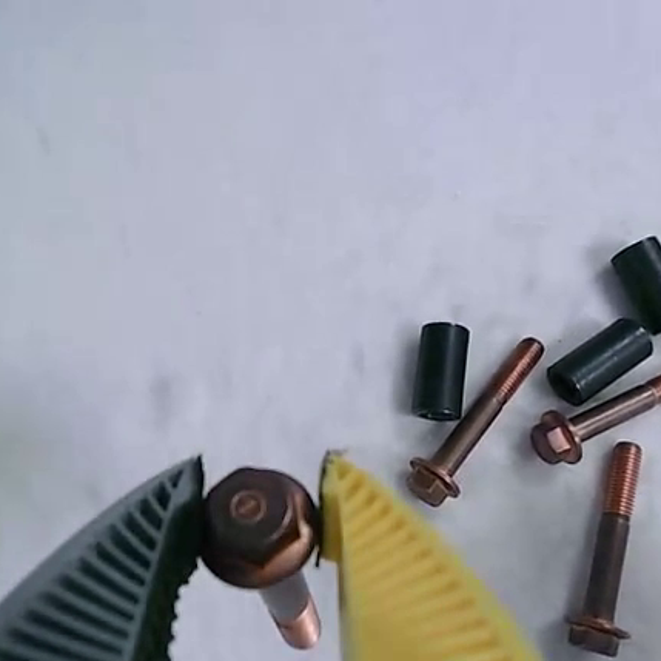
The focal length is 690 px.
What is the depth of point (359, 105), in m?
0.29
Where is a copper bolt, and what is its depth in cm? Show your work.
Pixel: (593, 632)
Edges: (597, 651), (611, 458)
Apparent size = √((611 - 597)² + (651 - 458)²) = 194 px
Actual size ≈ 6.7 cm
Depth = focal length · actual size / apparent size = 690 · 6.7 / 194 = 23.8 cm
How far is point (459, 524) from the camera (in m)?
0.25
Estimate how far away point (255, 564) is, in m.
0.11
